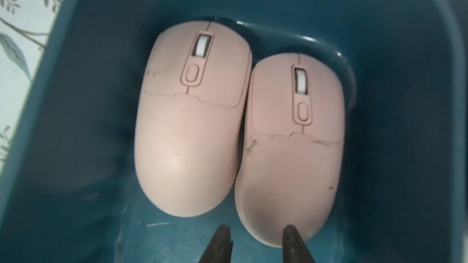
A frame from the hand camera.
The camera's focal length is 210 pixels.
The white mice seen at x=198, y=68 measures 5 cm across.
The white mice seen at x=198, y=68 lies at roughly 11 cm from the camera.
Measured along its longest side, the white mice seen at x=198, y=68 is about 10 cm.
